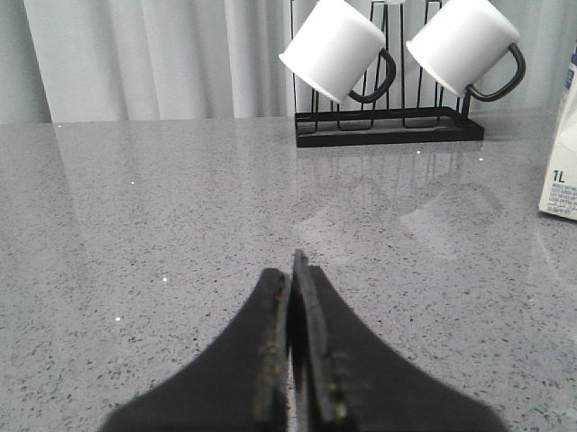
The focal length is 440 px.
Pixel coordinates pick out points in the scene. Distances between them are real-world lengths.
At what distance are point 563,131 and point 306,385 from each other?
31.9 centimetres

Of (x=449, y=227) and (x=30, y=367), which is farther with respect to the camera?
(x=449, y=227)

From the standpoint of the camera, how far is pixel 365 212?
373mm

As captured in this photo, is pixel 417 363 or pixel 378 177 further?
pixel 378 177

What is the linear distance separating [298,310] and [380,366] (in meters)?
0.035

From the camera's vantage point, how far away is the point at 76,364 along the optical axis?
0.735 feet

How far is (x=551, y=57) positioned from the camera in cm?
64.6

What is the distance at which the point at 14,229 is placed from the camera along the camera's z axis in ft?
1.206

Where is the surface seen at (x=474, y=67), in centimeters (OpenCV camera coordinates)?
(20.3, -14.3, 49.1)

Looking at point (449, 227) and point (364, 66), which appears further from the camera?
point (364, 66)

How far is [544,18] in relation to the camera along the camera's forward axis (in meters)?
0.626

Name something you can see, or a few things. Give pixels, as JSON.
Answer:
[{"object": "black rack", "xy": [389, 126]}]

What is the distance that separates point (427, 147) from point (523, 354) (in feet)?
1.129

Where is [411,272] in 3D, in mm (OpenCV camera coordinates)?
(79, 48, 288)

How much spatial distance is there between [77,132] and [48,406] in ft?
1.724

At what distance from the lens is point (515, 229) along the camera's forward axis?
33.7 cm

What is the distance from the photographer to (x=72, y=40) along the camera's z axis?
65.9 centimetres

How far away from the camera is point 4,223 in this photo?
1.244ft
